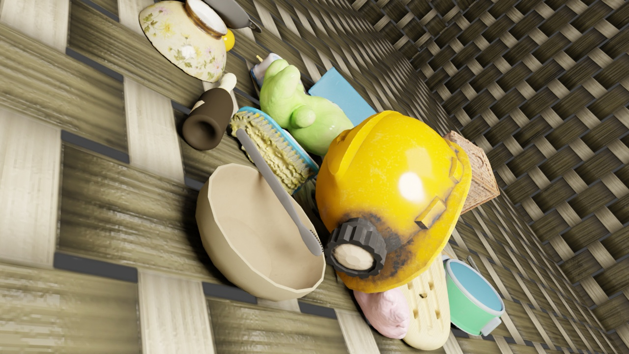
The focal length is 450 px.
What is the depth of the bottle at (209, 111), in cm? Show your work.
Edge pixels: (234, 75), (192, 146)
Actual size parallel to the image plane ≈ 10.9 cm
Apparent size = √((234 − 192)² + (146 − 75)²) = 82 px
Distance = focal length × actual size ÷ apparent size = 450 × 10.9 ÷ 82 = 59.8 cm
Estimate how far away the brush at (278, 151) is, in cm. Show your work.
Edge pixels: (237, 110), (307, 181)
Actual size parallel to the image plane ≈ 13.6 cm
Apparent size = √((307 − 237)² + (181 − 110)²) = 100 px
Distance = focal length × actual size ÷ apparent size = 450 × 13.6 ÷ 100 = 61.2 cm
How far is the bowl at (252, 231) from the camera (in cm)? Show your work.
Edge pixels: (209, 176), (302, 297)
Actual size parallel to the image plane ≈ 15.3 cm
Apparent size = √((302 − 209)² + (297 − 176)²) = 153 px
Distance = focal length × actual size ÷ apparent size = 450 × 15.3 ÷ 153 = 45.0 cm
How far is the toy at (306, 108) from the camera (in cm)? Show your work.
Edge pixels: (265, 70), (337, 136)
Actual size parallel to the image plane ≈ 16.0 cm
Apparent size = √((337 − 265)² + (136 − 70)²) = 98 px
Distance = focal length × actual size ÷ apparent size = 450 × 16.0 ÷ 98 = 73.5 cm
